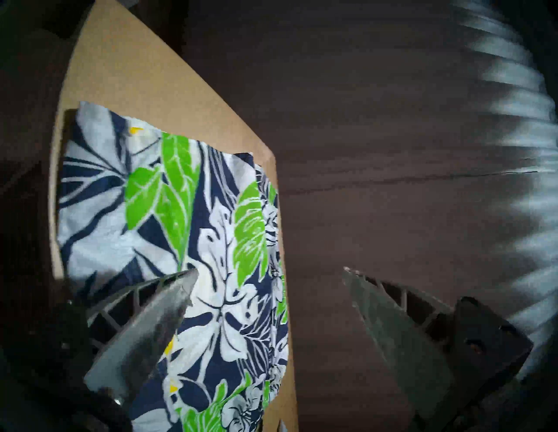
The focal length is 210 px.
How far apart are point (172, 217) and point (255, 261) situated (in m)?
0.17

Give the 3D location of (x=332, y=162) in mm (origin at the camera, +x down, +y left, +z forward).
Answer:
(-275, -311, 1120)

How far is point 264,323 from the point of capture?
310 millimetres

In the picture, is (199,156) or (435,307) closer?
(435,307)

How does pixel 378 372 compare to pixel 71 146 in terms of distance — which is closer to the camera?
pixel 71 146

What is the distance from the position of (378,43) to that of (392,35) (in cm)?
11.6

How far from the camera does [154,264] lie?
167 millimetres

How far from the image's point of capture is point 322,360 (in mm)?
1120

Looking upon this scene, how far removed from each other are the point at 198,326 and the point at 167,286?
162mm

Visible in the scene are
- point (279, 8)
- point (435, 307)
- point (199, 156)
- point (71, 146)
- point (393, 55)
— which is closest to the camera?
point (435, 307)

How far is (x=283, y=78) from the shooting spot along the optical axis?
1.17 m

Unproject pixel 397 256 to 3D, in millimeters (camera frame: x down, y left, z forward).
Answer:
(217, -635, 1055)

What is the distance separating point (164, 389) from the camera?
0.469 ft

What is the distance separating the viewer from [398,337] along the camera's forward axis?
6.6 cm

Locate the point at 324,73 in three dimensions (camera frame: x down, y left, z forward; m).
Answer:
(-0.790, -0.277, 1.116)

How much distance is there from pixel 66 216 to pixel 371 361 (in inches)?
55.46

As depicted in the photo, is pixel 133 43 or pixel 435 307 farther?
pixel 133 43

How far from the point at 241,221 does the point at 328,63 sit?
121.7 cm

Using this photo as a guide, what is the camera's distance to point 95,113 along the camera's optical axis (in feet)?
0.39

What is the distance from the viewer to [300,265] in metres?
1.17

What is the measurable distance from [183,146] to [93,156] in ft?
0.38

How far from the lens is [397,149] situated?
3.429 ft

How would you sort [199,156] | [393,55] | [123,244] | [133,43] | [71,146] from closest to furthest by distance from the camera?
[71,146]
[123,244]
[133,43]
[199,156]
[393,55]
